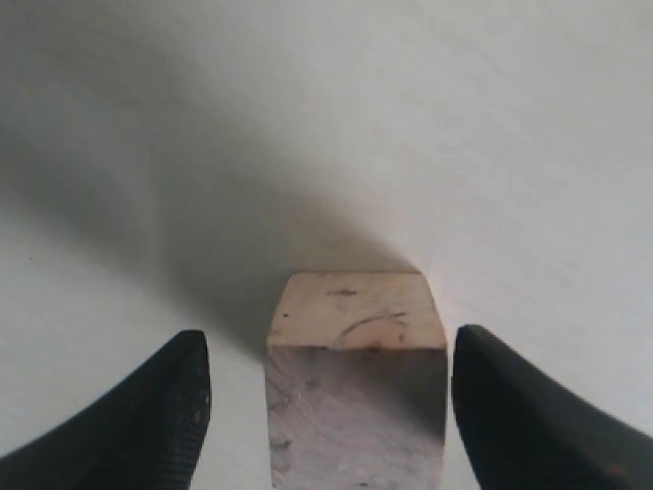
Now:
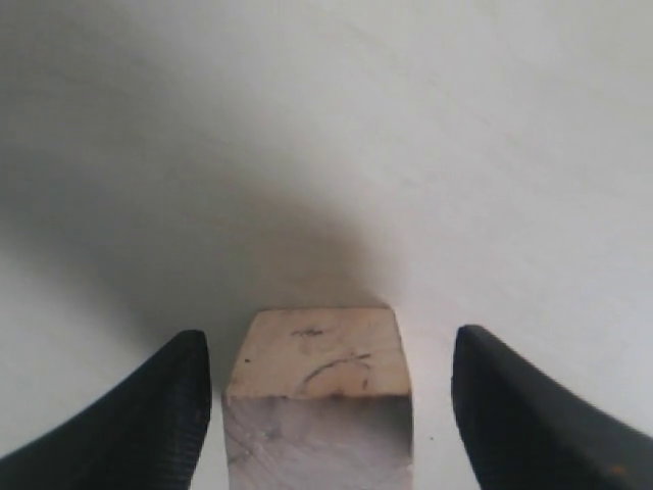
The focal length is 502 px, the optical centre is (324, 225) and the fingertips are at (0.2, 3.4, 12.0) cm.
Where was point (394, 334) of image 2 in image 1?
[426, 296]
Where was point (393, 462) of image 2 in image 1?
[427, 414]
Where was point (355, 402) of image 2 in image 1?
[391, 355]
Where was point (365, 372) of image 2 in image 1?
[401, 327]
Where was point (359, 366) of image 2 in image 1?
[395, 323]
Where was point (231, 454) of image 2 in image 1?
[270, 402]
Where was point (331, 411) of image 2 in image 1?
[367, 363]
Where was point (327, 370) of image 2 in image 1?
[363, 325]
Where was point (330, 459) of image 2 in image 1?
[365, 409]
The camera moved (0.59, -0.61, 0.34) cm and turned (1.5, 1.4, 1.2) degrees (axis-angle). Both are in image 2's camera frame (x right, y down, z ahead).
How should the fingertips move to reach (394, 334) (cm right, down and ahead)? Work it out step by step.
In image 1: (426, 296)
Lens distortion: small
With the camera's turn undone = (426, 296) rotated by (-1.5, -1.4, -1.2) degrees = (415, 307)
Disparity in y = 307 - 334 = -27 px
Pixels from centre = 307 - 225 = 82 px
Depth = (focal length × move down - pixels from centre × move ahead) / disparity = (502 × (-0.61) - 82 × 0.34) / (-27) = (-306.22 - 27.88) / (-27) = -334.1 / (-27) = 12.4 cm
Right of the camera = (x - centre x) × depth / focal length = (394 - 324) × 12.4 / 502 = 1.7 cm
Down from the camera = (y - centre y) × depth / focal length = (334 - 225) × 12.4 / 502 = 2.7 cm
From the fingertips = (right, down, depth) - fingertips = (1.7, 2.7, 12.4) - (0.2, 3.4, 12.0) = (1.5, -0.7, 0.4) cm
Is that point where the fingertips would close? maybe
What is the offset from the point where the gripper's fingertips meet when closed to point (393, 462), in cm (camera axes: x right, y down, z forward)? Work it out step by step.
In image 1: (427, 414)
Lens distortion: small
With the camera's turn undone = (427, 414) rotated by (-1.5, -1.4, -1.2) degrees = (419, 426)
Disparity in y = 426 - 462 = -36 px
Pixels from centre = 426 - 225 = 201 px
Depth = (focal length × move down - pixels from centre × move ahead) / disparity = (502 × (-0.61) - 201 × 0.34) / (-36) = (-306.22 - 68.34) / (-36) = -374.56 / (-36) = 10.4 cm
Right of the camera = (x - centre x) × depth / focal length = (393 - 324) × 10.4 / 502 = 1.4 cm
Down from the camera = (y - centre y) × depth / focal length = (462 - 225) × 10.4 / 502 = 4.9 cm
From the fingertips = (right, down, depth) - fingertips = (1.4, 4.9, 10.4) - (0.2, 3.4, 12.0) = (1.2, 1.5, -1.6) cm
Is that point where the fingertips would close? yes
